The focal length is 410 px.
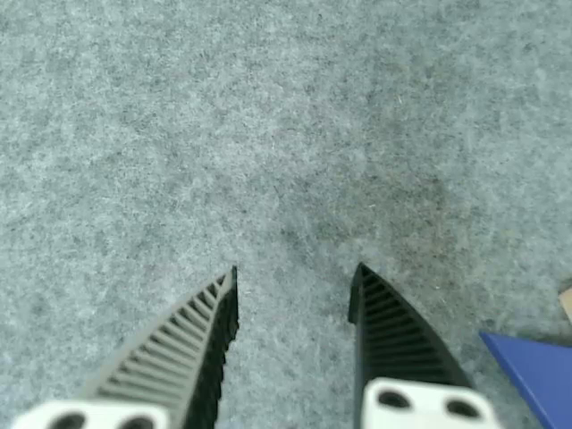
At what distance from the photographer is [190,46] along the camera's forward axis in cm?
18.4

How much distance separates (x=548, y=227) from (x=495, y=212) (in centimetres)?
2.3

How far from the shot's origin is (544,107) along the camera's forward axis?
168 millimetres

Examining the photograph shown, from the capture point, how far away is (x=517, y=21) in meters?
0.17

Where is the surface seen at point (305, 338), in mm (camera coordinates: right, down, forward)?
(12, 55, 176)

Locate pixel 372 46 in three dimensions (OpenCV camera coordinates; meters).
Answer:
(0.041, -0.071, 0.176)

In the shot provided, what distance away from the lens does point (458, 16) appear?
17.5cm

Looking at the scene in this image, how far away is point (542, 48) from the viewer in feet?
0.56

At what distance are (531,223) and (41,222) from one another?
0.22 metres

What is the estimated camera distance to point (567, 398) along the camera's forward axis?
151mm

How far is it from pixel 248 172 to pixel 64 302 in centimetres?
10.5

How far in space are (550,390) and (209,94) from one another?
0.18 metres

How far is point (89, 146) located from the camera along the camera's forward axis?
0.19 m

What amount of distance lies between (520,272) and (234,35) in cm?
16.0

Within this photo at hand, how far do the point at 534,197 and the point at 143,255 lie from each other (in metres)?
0.17

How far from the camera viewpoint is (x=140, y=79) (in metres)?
0.19

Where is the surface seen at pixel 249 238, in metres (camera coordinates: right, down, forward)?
(-0.012, 0.012, 0.175)

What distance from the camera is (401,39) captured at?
0.18 metres
